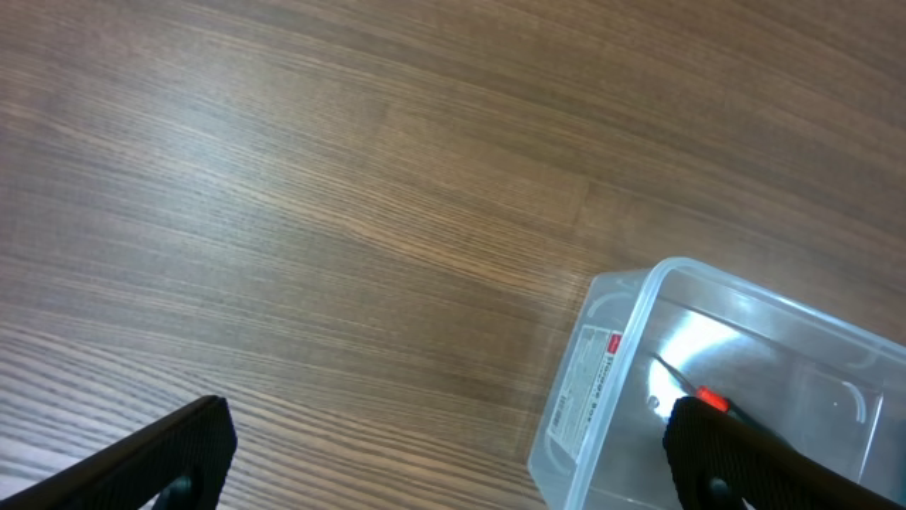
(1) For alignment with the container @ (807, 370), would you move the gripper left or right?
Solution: right
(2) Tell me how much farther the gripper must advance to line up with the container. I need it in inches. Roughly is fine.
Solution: 9 inches
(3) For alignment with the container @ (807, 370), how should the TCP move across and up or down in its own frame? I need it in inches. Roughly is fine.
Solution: right 12 inches / down 7 inches
